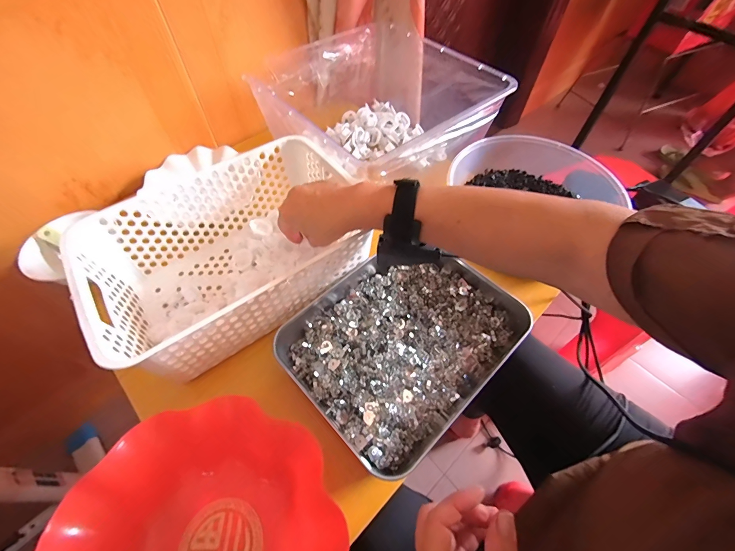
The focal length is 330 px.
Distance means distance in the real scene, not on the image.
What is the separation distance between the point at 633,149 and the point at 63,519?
1995 millimetres

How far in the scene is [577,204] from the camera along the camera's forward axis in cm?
25.1

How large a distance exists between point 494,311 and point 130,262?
47.2cm

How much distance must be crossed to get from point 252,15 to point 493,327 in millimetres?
603

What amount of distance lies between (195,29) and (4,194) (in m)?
0.359

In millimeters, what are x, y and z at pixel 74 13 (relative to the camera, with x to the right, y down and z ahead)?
(-349, -313, 395)

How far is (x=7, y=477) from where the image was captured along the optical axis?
0.526m

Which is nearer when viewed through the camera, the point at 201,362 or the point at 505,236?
the point at 505,236

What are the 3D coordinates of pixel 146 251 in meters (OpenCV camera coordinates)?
(-0.290, -0.031, 0.435)

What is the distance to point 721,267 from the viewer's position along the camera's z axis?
0.179 metres

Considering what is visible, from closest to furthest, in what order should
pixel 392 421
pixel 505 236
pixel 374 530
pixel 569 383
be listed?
pixel 505 236
pixel 392 421
pixel 374 530
pixel 569 383

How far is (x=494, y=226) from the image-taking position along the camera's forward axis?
274 millimetres

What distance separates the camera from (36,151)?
45.6 centimetres

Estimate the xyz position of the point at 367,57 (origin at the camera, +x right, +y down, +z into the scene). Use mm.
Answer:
(0, -421, 639)

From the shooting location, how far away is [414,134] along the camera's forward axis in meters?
0.636

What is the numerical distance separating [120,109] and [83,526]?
1.685 feet

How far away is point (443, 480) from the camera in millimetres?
771

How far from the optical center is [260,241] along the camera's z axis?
0.469 m

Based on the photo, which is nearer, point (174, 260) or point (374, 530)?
point (374, 530)

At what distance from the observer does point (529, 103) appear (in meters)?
1.579

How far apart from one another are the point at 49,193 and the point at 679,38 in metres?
1.888

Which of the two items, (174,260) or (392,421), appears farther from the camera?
(174,260)

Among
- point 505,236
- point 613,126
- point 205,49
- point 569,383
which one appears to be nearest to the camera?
point 505,236
